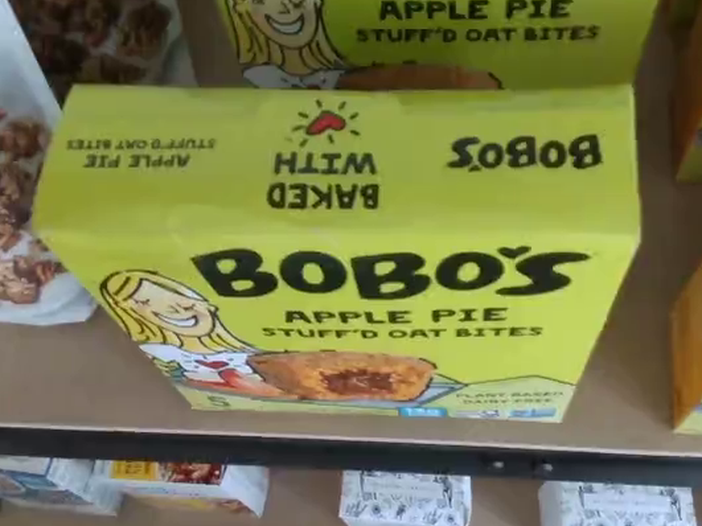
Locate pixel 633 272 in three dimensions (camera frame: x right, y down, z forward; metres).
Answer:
(0.123, 0.004, 0.346)

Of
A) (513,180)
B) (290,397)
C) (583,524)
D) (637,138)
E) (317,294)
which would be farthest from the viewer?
(583,524)

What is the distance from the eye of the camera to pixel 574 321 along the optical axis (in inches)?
9.25

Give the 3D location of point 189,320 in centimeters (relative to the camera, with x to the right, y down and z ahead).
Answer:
(-5.1, 1.8, 25.1)

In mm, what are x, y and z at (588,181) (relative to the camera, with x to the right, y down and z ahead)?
(58, -20, 195)

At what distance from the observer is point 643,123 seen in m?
0.377

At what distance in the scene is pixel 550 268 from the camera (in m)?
0.207

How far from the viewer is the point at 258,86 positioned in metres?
0.335

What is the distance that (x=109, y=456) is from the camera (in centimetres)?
39.2

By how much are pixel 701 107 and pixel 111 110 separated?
234mm

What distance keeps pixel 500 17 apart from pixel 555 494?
2.017 feet

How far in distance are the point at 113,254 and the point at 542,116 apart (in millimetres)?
119

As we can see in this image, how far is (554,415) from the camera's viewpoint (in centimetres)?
31.4

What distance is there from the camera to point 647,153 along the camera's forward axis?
1.215ft

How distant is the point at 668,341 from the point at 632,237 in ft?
0.518

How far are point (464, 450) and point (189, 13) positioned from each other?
273 millimetres

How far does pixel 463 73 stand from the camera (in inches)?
12.22

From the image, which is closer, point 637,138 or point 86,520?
point 637,138

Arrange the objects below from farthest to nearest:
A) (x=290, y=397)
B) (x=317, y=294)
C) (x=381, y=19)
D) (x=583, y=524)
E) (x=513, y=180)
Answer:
(x=583, y=524)
(x=290, y=397)
(x=381, y=19)
(x=317, y=294)
(x=513, y=180)

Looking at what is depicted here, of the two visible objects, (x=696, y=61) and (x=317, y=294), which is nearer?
(x=317, y=294)

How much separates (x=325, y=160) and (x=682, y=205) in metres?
0.216

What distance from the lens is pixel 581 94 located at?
207mm

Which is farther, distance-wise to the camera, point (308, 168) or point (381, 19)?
point (381, 19)
